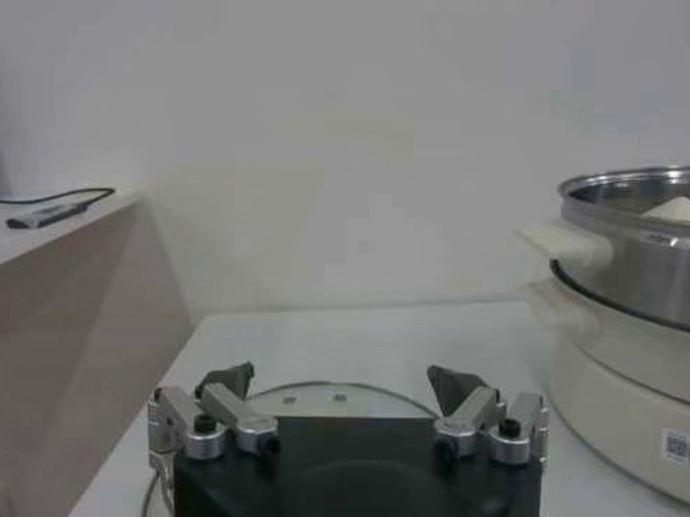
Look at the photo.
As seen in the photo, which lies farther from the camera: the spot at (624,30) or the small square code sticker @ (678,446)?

spot at (624,30)

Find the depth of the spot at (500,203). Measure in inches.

26.9

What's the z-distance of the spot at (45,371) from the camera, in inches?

30.8

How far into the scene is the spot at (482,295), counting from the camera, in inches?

28.4

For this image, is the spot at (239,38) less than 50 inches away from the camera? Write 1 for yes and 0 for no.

1

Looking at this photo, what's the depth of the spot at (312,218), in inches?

27.4

